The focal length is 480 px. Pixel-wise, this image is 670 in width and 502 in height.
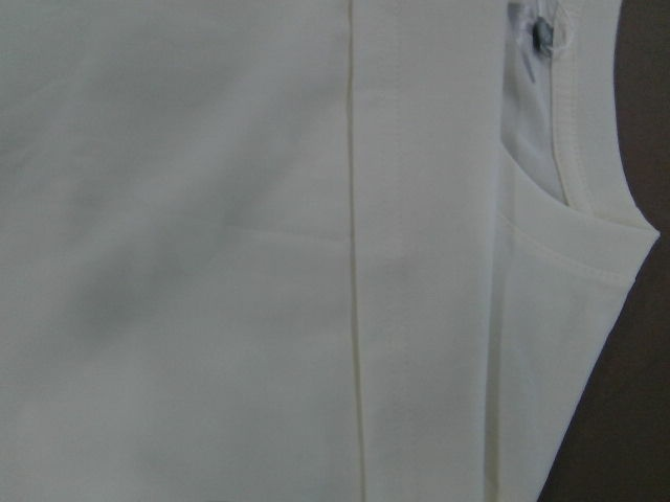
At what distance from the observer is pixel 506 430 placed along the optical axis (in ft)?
0.621

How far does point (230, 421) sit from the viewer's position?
18.8 centimetres

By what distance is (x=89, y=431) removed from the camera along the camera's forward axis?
18.7cm

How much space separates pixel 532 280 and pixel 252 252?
4.53 inches

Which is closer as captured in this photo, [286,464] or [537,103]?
[286,464]

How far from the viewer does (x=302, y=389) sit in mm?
191

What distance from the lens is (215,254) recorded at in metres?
0.197

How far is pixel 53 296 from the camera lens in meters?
0.193

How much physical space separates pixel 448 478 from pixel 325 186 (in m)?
0.124

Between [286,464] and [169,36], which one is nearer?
[286,464]

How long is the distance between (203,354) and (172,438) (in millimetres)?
34

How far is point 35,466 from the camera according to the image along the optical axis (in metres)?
0.185

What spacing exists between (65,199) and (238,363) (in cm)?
9.8

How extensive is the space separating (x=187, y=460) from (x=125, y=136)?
134mm

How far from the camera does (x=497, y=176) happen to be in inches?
8.01

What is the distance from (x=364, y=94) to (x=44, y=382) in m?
0.173

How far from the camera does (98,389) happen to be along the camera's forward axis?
189mm

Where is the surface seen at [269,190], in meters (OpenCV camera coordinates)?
(-0.028, -0.024, 0.201)

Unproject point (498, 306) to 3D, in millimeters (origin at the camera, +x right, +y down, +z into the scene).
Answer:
(66, 23, 196)

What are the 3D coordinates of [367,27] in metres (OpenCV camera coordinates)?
(0.014, -0.095, 0.207)
